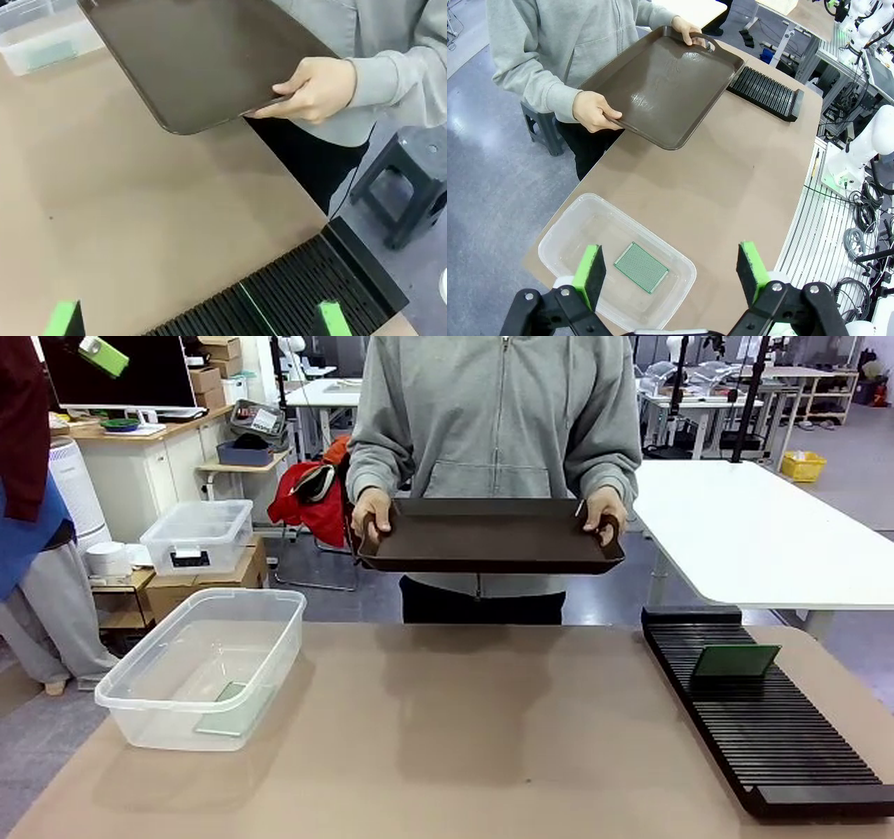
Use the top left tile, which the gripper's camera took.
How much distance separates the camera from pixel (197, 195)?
73.0 cm from the camera.
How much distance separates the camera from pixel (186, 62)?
61.1 cm from the camera.
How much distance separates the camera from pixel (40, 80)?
89.2 cm from the camera.
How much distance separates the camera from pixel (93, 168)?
75.3 cm from the camera.
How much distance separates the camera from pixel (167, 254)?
66.0 cm from the camera.
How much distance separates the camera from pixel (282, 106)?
53.8 cm from the camera.
